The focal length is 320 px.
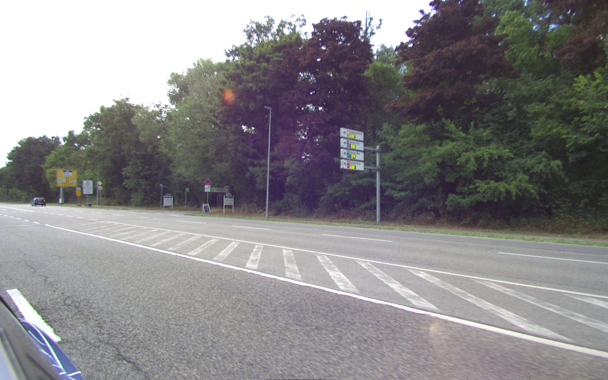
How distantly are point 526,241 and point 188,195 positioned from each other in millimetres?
43178

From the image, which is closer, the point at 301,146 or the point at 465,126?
the point at 465,126

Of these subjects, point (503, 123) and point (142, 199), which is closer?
point (503, 123)

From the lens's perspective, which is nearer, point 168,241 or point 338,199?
point 168,241

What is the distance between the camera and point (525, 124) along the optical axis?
16.2 meters

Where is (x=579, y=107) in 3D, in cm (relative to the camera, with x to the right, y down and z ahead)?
(1209, -340, 1362)

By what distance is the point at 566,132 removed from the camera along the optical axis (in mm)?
13221

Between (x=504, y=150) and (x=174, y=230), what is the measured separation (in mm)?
15582

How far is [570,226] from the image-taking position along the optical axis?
13920 millimetres

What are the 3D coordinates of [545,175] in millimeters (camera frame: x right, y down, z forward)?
(10991, -578, 14115)

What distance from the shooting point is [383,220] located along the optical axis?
2097 centimetres

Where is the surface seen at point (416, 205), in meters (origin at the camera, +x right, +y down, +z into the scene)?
(6.78, 0.95, 18.29)

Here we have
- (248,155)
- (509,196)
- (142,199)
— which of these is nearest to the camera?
(509,196)

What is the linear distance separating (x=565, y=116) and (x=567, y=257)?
10.7 m

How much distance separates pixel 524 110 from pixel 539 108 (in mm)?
1521

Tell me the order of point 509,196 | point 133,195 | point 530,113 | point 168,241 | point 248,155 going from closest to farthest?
point 168,241 < point 509,196 < point 530,113 < point 248,155 < point 133,195

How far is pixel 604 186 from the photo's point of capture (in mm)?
13484

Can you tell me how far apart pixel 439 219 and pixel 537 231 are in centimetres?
456

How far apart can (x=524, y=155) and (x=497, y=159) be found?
1.26 metres

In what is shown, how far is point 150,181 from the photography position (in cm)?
4448

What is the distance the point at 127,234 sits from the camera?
13190 mm

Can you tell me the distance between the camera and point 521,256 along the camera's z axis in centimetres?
770

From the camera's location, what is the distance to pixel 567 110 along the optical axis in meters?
14.6
